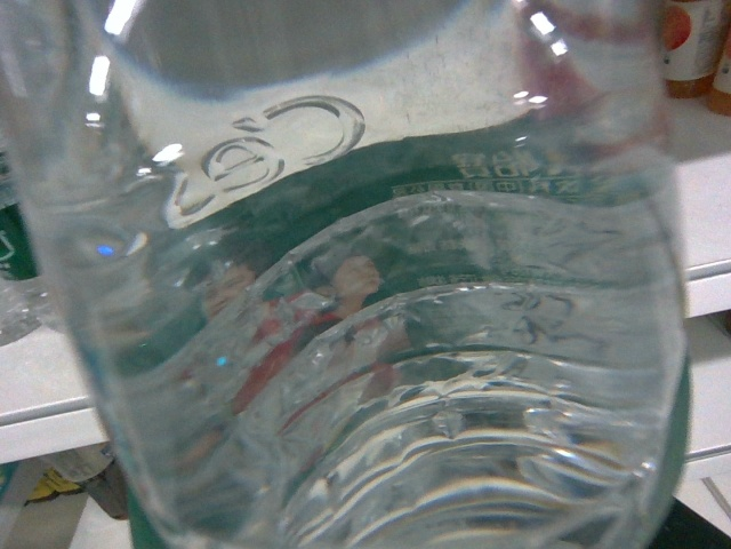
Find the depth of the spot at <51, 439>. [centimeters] 31.7 centimetres.
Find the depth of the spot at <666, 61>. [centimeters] 49.1 centimetres.
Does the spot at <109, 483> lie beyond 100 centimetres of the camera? No.
